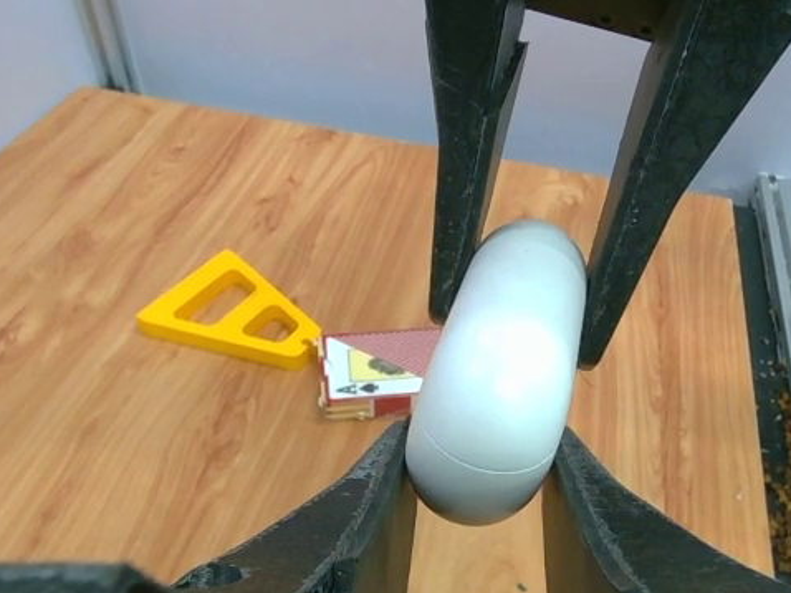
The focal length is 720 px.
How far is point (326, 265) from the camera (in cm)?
60.5
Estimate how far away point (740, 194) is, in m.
0.792
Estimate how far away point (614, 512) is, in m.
0.099
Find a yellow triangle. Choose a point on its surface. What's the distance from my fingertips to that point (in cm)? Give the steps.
Where the fingertips would meet: at (480, 434), depth: about 14.9 cm
Yellow triangle: at (229, 337), depth: about 52.0 cm
Forward = object depth - fingertip depth = 52.0 - 14.9 = 37.1 cm
Right of the fingertips: about -18.7 cm
Down from the fingertips: about -2.7 cm
Total distance = sqrt(forward^2 + right^2 + down^2) = sqrt(37.1^2 + (-18.7)^2 + (-2.7)^2) = 41.6 cm
